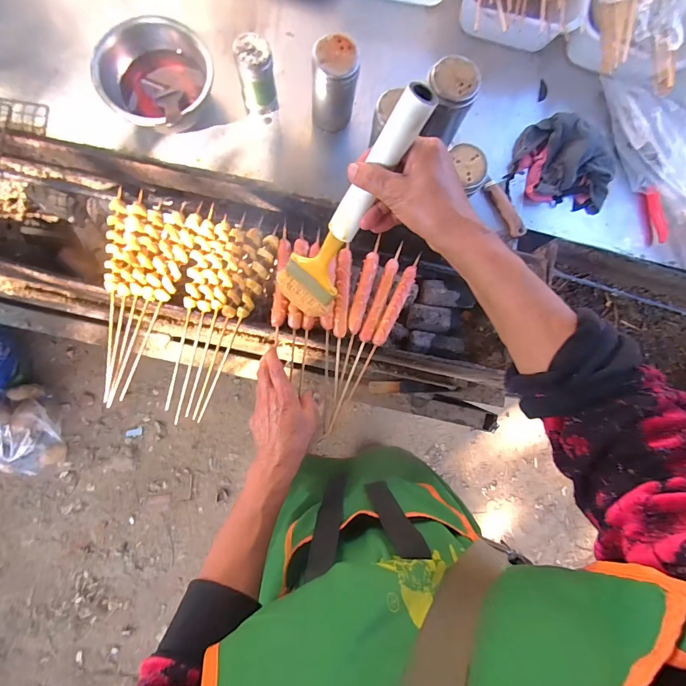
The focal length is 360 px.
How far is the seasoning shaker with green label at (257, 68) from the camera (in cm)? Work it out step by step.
Edge pixels: (248, 32), (264, 115)
Real span ≈ 12.1 cm
Span in pixels = √((264 - 248)² + (115 - 32)²) = 85 px
Distance = focal length × real span / span in pixels = 360 × 12.1 / 85 = 51.2 cm
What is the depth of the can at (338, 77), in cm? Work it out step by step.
Edge pixels: (335, 32), (335, 133)
Real span ≈ 14.3 cm
Span in pixels = 133 - 32 = 101 px
Distance = focal length × real span / span in pixels = 360 × 14.3 / 101 = 51.0 cm
